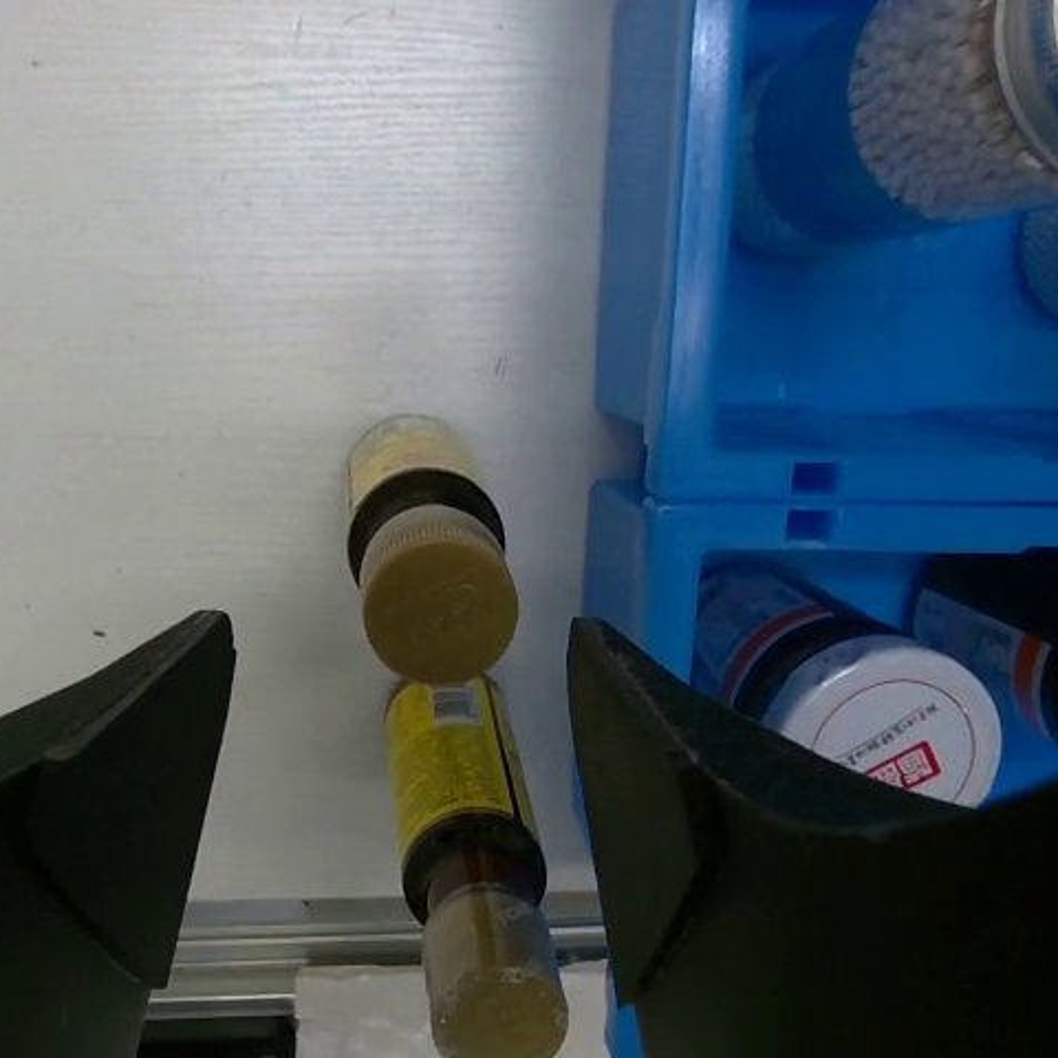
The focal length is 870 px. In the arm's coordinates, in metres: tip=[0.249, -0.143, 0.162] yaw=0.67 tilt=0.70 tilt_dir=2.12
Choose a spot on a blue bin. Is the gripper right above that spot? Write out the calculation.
Blue bin: at (887, 373)
Spot straight below the gripper: (393, 625)
Offset right in the image ≈ 0.179 m
Offset up in the image ≈ 0.043 m
Image right, in the arm's axes = (cos(yaw), sin(yaw)) = (cos(0.67), sin(0.67)) = (0.784, 0.621)
Image up, in the arm's axes = (-sin(yaw), cos(yaw)) = (-0.621, 0.784)
Move = offset right * image right + offset up * image up = 0.179 * (0.784, 0.621) + 0.043 * (-0.621, 0.784) = (0.114, 0.145) m
Target = tip + move = (0.249, -0.143) + (0.114, 0.145) = (0.363, 0.002) m
Distance to move = sqrt(0.114^2 + 0.145^2) = 0.184 m
Lined up (within 0.02 m)? 0.184 >= 0.02, so no
